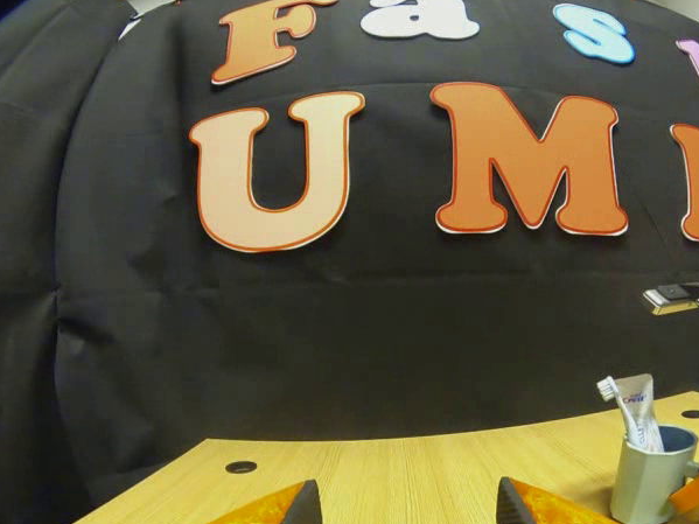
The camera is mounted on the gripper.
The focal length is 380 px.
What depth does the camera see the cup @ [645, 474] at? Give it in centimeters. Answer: 21.9 centimeters
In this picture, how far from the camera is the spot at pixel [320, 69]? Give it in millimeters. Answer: 637 millimeters
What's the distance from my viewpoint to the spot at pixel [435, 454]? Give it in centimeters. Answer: 52.9 centimeters
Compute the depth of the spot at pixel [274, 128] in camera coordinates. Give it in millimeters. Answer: 637 millimeters
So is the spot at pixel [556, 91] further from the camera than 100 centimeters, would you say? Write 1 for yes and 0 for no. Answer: 0
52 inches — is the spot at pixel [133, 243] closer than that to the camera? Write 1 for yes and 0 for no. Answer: 1
